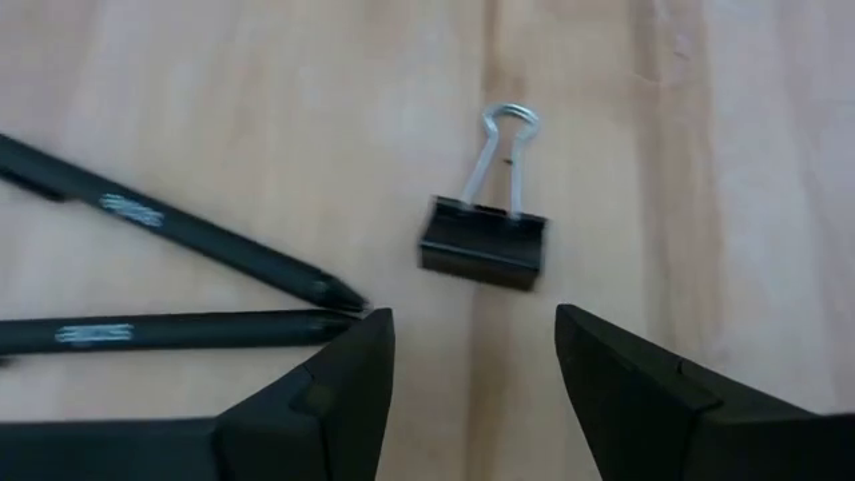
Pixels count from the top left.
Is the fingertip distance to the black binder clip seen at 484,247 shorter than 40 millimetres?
Yes.
